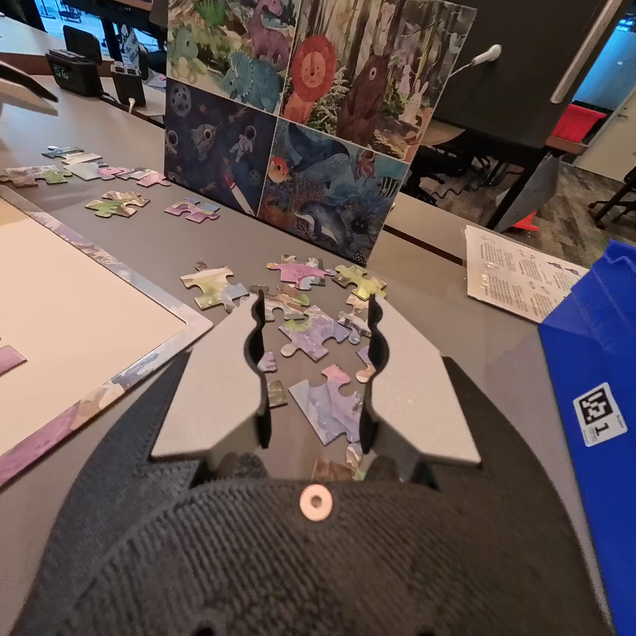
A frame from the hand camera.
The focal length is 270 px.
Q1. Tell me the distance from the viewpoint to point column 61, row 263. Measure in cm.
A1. 22.8

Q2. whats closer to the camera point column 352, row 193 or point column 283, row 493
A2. point column 283, row 493

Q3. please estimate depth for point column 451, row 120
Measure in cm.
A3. 26.3

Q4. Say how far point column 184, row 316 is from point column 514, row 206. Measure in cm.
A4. 205.9

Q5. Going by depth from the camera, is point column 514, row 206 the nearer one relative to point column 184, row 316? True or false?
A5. False.

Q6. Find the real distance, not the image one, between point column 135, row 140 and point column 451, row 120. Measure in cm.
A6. 47.0

